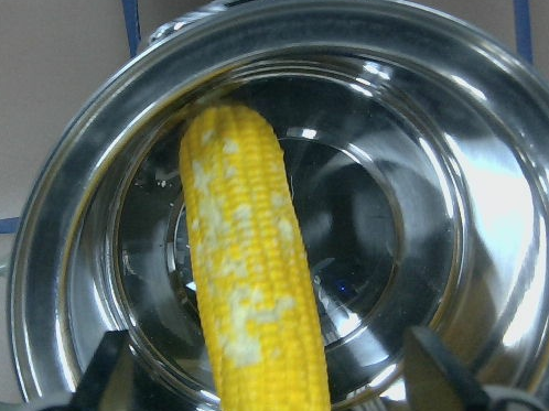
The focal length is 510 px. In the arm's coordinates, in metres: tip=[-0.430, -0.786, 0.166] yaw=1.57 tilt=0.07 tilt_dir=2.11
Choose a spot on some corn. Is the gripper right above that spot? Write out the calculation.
Corn: at (257, 306)
Going straight down, the gripper lands at: (248, 293)
Error right in the image: about 0.004 m
Error up in the image: about -0.005 m
Image right, in the arm's axes = (cos(yaw), sin(yaw)) = (cos(1.57), sin(1.57)) = (0.001, 1.000)
Image up, in the arm's axes = (-sin(yaw), cos(yaw)) = (-1.000, 0.001)
Move = error right * image right + error up * image up = 0.004 * (0.001, 1.000) + (-0.005) * (-1.000, 0.001) = (0.005, 0.004) m
New position = tip + move = (-0.430, -0.786) + (0.005, 0.004) = (-0.425, -0.782) m
Length of the move = sqrt(0.005^2 + 0.004^2) = 0.006 m
Lined up (within 0.02 m)? 0.006 < 0.02, so yes
